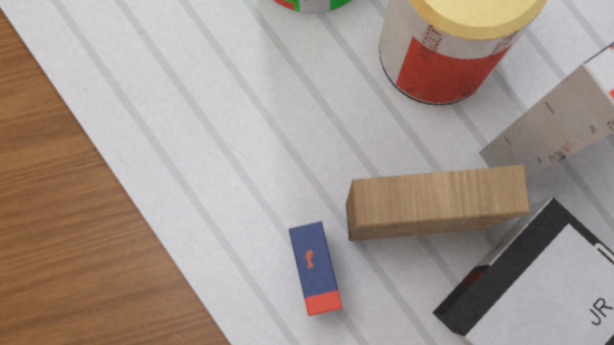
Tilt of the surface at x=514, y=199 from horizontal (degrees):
0
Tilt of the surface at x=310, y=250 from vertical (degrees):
90
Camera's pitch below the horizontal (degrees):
81
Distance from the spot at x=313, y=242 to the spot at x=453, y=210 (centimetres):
7.2
